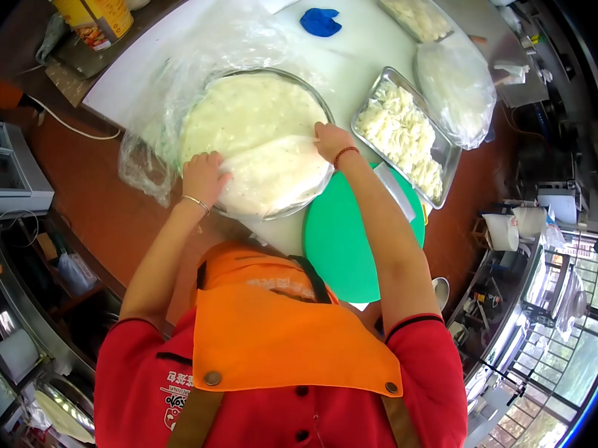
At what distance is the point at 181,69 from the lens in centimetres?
38.0

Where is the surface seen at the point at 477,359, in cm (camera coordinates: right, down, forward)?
(136.4, 100.1, 109.9)

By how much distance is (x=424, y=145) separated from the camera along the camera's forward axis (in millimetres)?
680

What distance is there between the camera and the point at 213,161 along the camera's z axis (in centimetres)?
43.8

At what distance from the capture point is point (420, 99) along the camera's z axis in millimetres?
684

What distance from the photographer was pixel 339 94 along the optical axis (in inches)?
23.76

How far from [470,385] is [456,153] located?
1.502 metres

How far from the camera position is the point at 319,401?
0.162 m

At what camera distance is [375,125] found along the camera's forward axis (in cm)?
60.0

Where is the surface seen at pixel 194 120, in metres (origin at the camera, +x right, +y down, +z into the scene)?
(-0.250, -0.253, 0.472)

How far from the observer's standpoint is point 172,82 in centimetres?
38.4

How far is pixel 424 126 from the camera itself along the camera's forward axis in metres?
0.682

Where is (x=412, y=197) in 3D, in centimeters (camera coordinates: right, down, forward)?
(35.4, -8.2, 65.1)

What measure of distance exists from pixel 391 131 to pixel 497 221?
2.068 m

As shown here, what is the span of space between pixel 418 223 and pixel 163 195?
0.730 metres

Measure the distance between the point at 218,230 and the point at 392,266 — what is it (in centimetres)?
124.4

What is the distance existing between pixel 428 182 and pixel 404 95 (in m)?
0.320

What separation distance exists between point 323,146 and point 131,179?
0.447 m
